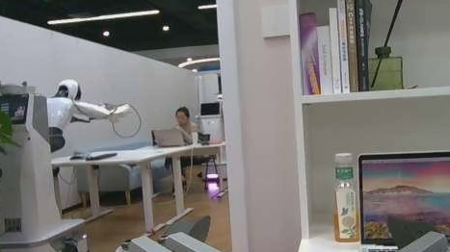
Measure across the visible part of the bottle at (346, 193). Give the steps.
Real size ~ 20.3 cm
Edge pixels: (346, 153), (346, 241)
Apparent size = 241 - 153 = 88 px
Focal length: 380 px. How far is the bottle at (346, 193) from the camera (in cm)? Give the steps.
Depth = focal length * real size / apparent size = 380 * 20.3 / 88 = 87.7 cm
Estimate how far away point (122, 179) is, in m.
4.44
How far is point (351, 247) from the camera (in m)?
0.84
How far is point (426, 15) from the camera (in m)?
1.06
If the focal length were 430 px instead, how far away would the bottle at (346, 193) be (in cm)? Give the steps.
Depth = focal length * real size / apparent size = 430 * 20.3 / 88 = 99.2 cm
